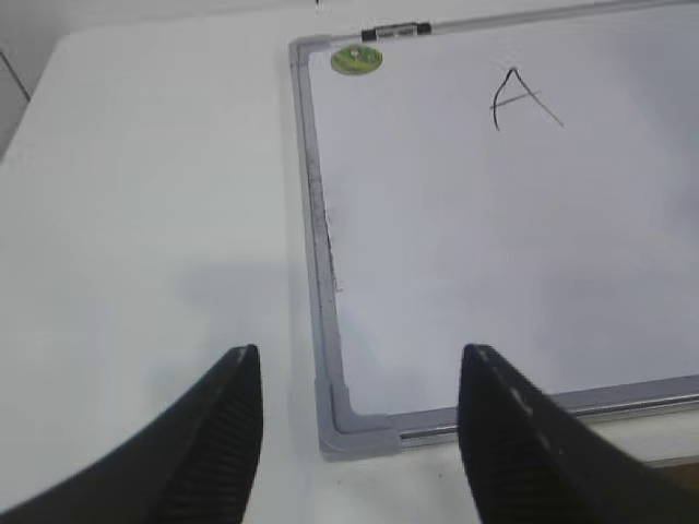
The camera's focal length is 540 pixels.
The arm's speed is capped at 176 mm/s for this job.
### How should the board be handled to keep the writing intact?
Hold it by its frame and avoid rubbing the marked surface.

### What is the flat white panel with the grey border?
It is a framed whiteboard.

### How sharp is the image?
Somewhat soft and low resolution.

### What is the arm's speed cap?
The arm's speed is capped at 176 mm/s.

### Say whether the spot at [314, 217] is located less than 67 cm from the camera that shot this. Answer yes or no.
yes

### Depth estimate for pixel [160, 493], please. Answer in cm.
6.6

